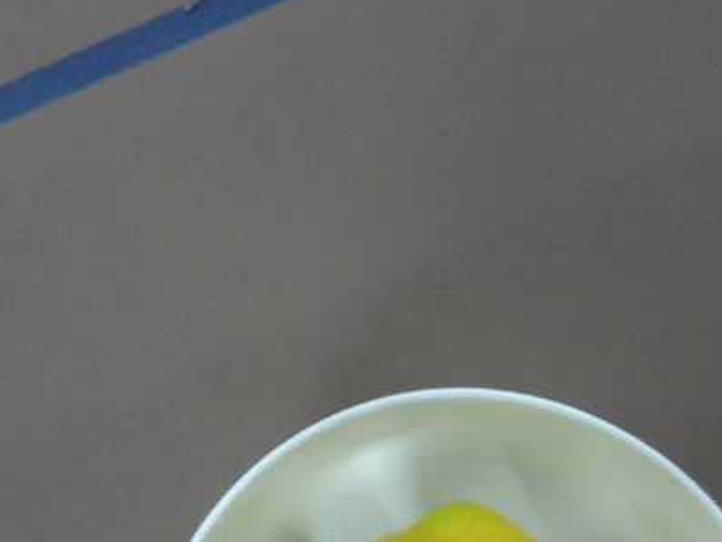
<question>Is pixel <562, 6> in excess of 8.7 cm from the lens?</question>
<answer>yep</answer>
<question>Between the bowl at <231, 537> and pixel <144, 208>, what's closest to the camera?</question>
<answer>the bowl at <231, 537></answer>
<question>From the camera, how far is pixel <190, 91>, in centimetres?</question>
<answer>around 21.2 cm</answer>
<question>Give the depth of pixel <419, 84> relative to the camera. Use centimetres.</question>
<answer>around 20.6 cm</answer>
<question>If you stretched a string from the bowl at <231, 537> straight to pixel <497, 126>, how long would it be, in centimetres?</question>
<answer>around 11.2 cm</answer>
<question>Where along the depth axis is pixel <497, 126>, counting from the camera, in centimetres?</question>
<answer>around 20.3 cm</answer>
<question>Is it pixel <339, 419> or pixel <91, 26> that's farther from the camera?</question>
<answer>pixel <91, 26></answer>
